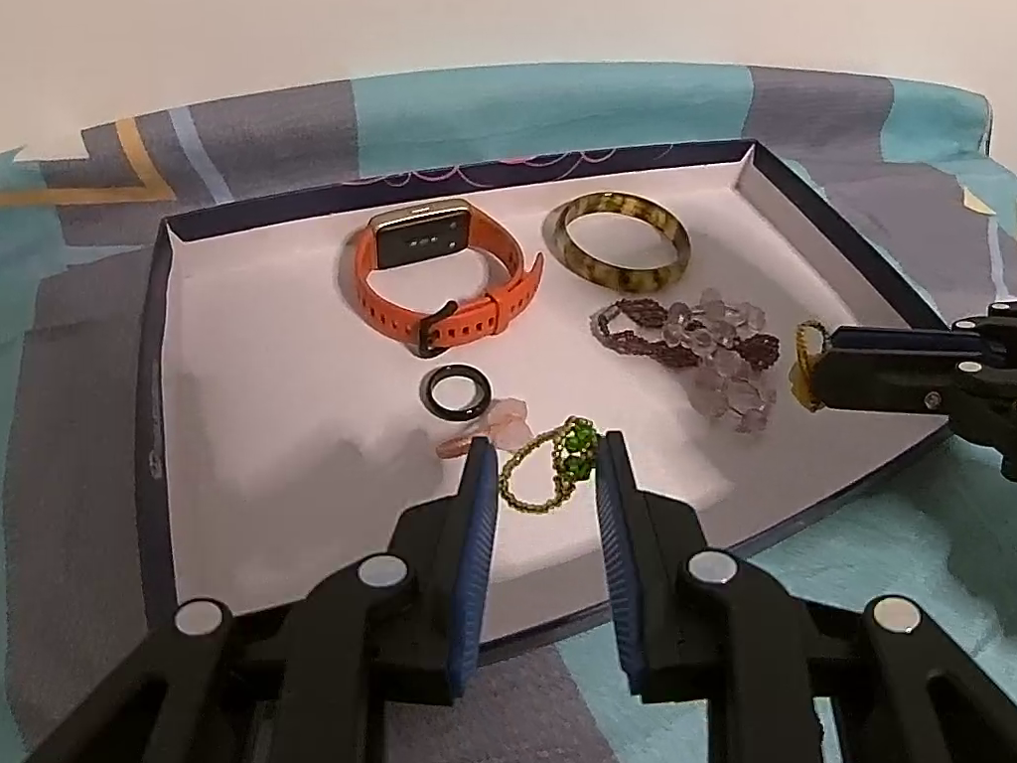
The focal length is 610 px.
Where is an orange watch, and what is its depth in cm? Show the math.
Pixel: (425, 232)
Endpoints: (368, 225), (506, 327)
Size in the image = sqrt((506 - 368)^2 + (327 - 225)^2) = 172 px
Physical size ≈ 6.7 cm
Distance from the camera = focal length * physical size / size in the image = 610 * 6.7 / 172 = 23.8 cm
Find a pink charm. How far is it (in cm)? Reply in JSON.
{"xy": [502, 420], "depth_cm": 19.5}
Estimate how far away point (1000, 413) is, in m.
0.117
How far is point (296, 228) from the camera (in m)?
0.238
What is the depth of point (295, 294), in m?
0.228
